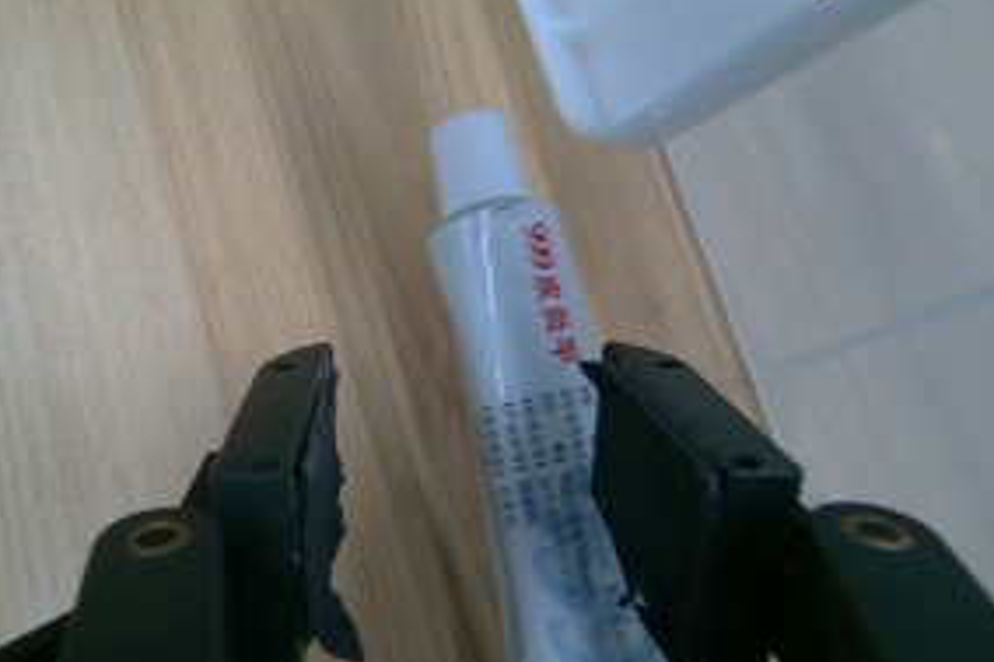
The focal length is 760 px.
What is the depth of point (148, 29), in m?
0.138
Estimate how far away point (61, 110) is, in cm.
13.3
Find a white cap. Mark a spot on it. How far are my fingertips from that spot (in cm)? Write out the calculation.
Where the fingertips would meet: pixel (464, 395), depth ~ 11.2 cm
White cap: pixel (474, 155), depth ~ 10.3 cm
Forward = object depth - fingertip depth = 10.3 - 11.2 = -0.9 cm
Right of the fingertips ~ 0.1 cm
Down from the fingertips ~ -3.3 cm
Total distance = sqrt(forward**2 + right**2 + down**2) = sqrt((-0.9)**2 + 0.1**2 + (-3.3)**2) = 3.4 cm
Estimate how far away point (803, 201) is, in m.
0.142
